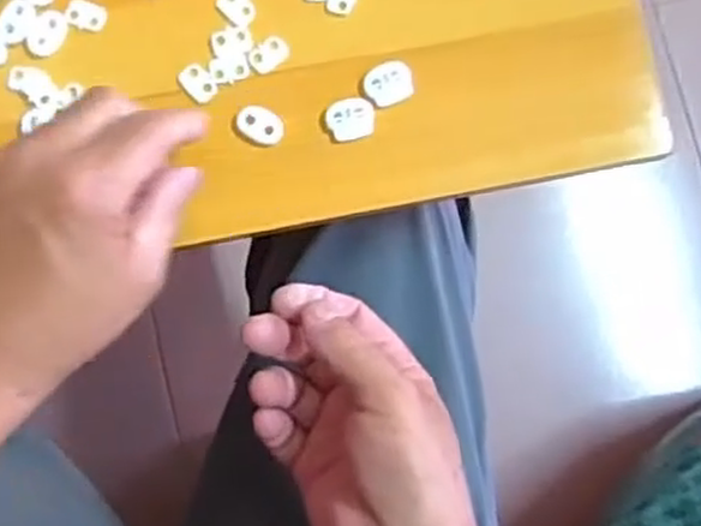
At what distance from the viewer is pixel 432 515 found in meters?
0.354

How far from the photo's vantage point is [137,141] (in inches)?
13.51

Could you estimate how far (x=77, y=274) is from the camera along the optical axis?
0.326 metres

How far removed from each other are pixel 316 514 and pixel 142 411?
0.530 meters

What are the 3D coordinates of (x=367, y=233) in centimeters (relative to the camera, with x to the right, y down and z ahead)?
(1.0, -1.6, 49.5)

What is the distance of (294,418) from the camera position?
0.419m

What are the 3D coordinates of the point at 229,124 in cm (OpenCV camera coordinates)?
(-5.8, -6.6, 42.1)

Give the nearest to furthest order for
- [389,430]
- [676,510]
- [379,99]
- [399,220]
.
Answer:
[389,430]
[379,99]
[399,220]
[676,510]

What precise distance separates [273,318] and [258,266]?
0.574ft

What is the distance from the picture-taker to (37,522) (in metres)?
0.531

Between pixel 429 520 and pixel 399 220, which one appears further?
pixel 399 220

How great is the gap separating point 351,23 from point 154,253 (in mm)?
154

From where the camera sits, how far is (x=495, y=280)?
1.034m

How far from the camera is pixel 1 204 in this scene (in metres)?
0.334

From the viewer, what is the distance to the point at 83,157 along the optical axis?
328 mm

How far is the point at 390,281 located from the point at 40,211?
219 millimetres

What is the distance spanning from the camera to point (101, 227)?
0.327m

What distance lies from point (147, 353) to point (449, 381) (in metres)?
0.474

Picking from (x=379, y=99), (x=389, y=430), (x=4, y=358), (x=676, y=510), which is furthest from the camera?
(x=676, y=510)

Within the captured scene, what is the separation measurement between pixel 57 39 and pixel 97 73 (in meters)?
0.026

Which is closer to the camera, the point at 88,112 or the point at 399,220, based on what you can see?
the point at 88,112

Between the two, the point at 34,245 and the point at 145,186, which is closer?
the point at 34,245

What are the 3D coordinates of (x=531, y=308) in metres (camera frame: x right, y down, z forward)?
(0.204, 0.051, 1.018)
